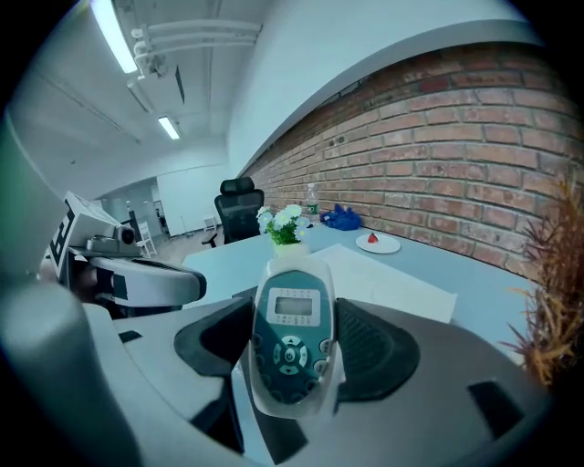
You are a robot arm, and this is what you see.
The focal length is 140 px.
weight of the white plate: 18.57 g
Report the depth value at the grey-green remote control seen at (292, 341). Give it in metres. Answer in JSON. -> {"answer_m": 0.068}
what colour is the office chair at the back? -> the office chair is black.
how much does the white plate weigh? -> the white plate weighs 18.57 g.
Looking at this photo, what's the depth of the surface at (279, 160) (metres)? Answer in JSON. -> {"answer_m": 1.231}
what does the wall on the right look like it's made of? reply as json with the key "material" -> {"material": "brick"}
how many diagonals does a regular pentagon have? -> five diagonals
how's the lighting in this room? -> bright, with cool overhead strip lights
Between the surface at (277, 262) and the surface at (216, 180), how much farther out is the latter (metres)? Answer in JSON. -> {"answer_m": 3.820}
